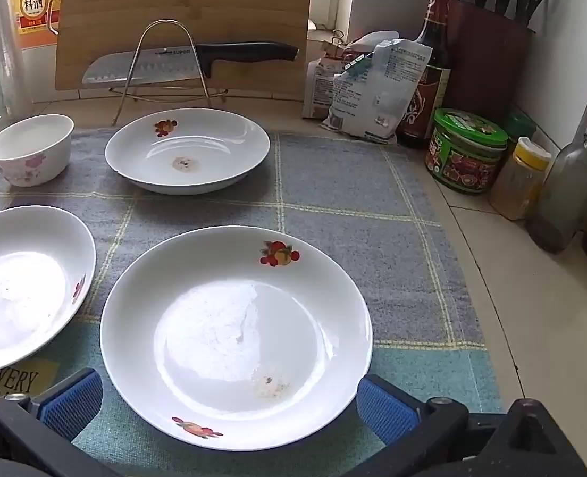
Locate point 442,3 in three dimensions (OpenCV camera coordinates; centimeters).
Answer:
(20.4, -30.6, 42.1)

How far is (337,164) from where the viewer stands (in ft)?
1.547

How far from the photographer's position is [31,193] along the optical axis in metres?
0.368

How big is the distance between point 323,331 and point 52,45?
24.05 inches

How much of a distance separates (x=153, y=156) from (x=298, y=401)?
326mm

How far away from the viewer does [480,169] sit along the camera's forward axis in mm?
448

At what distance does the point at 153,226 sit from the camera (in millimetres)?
350

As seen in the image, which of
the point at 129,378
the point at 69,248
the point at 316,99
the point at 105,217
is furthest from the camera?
the point at 316,99

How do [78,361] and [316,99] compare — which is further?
[316,99]

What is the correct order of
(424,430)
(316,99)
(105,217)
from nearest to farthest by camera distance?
(424,430), (105,217), (316,99)

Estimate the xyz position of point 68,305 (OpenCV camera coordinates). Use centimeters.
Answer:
(-16.5, 4.7, 25.5)

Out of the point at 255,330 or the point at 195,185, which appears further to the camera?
the point at 195,185

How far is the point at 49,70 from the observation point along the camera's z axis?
53.5 centimetres

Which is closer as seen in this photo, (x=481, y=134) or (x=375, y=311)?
(x=375, y=311)

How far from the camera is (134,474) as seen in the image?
0.617 ft

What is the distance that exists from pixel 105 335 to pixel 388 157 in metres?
0.411

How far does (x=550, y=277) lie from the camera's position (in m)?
0.384

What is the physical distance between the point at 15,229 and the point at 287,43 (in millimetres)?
397

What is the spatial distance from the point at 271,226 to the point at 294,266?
73mm

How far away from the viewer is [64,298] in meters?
0.267

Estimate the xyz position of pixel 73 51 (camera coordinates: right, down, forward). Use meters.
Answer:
(-0.297, -0.279, 0.453)

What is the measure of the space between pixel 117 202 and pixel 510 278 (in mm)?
412

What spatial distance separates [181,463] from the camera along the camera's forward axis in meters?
0.199
